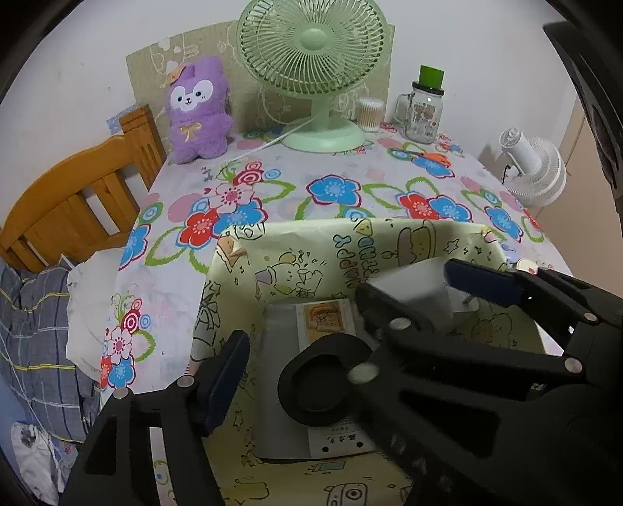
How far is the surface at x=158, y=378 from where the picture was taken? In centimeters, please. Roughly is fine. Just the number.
17

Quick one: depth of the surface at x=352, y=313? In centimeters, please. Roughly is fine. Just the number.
18

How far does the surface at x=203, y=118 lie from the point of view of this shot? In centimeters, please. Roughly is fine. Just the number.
34

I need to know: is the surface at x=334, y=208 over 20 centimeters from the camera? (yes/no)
yes

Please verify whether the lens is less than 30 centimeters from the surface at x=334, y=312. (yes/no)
yes

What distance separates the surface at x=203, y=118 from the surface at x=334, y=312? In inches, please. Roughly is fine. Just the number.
16

